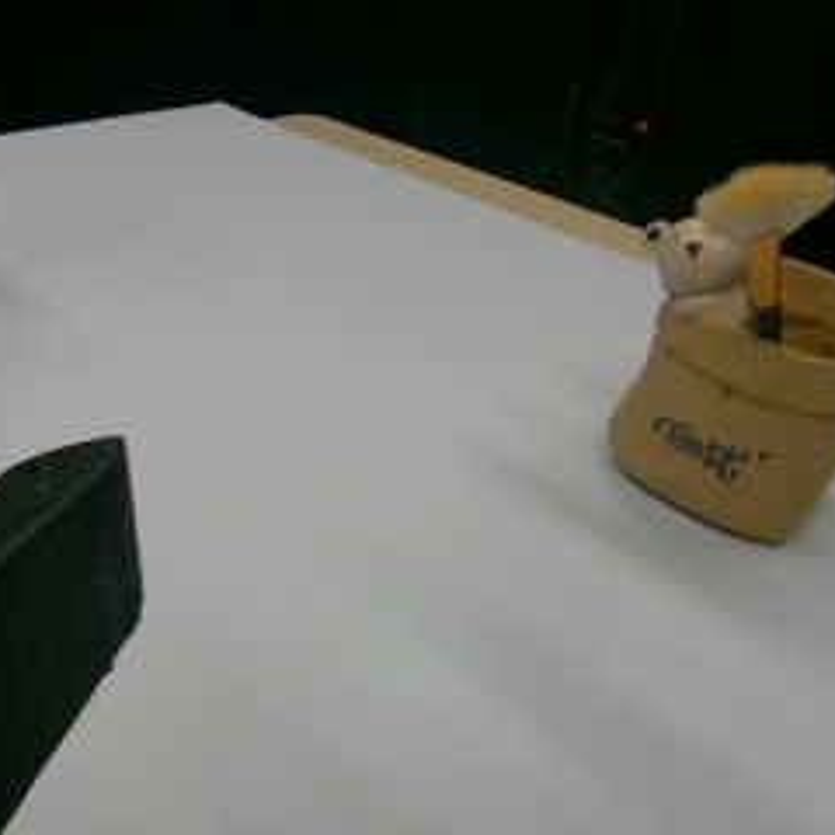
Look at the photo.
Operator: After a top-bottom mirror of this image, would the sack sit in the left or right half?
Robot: right
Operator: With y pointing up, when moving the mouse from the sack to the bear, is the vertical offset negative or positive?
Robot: positive
